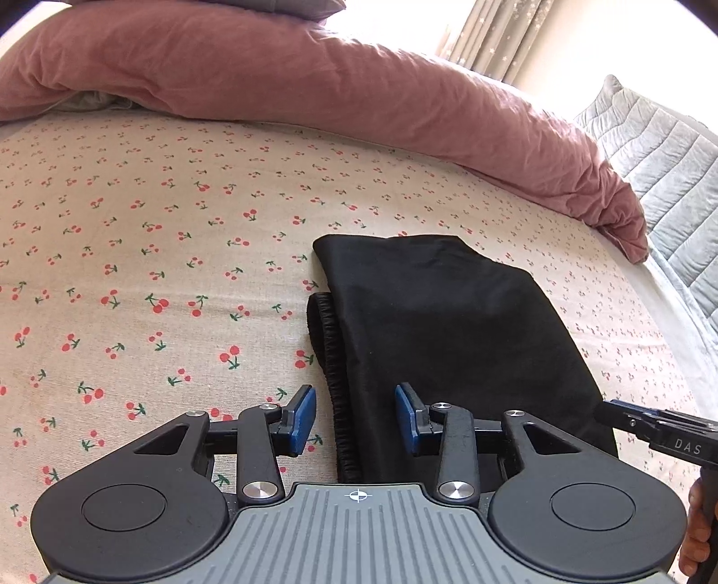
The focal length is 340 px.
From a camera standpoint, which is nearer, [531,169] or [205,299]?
[205,299]

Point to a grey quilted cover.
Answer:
[664, 148]

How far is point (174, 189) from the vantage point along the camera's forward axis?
278mm

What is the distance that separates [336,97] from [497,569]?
0.51m

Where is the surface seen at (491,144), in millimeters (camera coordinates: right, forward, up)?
(240, 530, 306)

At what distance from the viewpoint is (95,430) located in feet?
0.43

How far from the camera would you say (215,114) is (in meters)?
0.39

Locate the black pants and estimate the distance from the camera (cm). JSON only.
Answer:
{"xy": [449, 324], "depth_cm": 21.8}

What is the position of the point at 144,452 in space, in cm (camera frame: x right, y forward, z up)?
(-5.8, 7.1, -3.8)

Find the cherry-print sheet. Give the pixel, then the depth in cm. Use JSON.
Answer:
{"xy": [135, 270], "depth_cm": 20.7}

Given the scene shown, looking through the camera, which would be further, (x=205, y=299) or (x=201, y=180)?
(x=201, y=180)

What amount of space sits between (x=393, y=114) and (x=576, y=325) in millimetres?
398

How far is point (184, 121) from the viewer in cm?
38.2

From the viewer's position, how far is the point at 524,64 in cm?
181.0

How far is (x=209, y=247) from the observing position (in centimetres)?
24.9

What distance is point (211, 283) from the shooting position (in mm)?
226

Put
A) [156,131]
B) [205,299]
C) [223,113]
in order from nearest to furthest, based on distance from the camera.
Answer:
[205,299], [156,131], [223,113]

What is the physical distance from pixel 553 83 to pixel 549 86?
0.129ft

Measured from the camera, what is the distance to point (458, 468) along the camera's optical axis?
0.226 ft

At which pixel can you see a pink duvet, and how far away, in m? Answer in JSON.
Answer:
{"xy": [314, 77], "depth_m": 0.377}

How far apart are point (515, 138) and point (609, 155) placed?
3.664 ft
